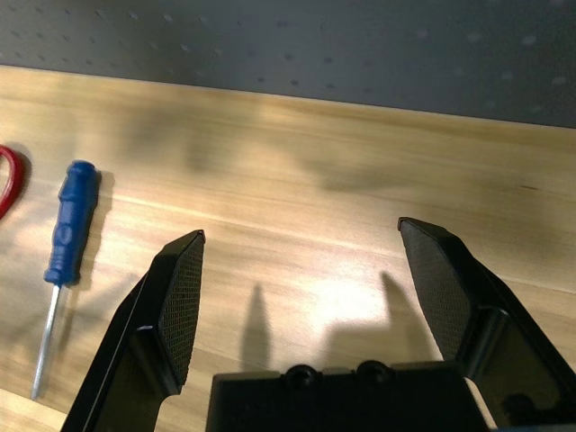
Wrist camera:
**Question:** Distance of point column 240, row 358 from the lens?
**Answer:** It's 0.195 metres away.

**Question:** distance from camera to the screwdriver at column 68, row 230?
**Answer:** Close to 0.221 metres.

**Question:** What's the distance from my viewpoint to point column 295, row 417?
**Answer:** Somewhere near 0.059 metres.

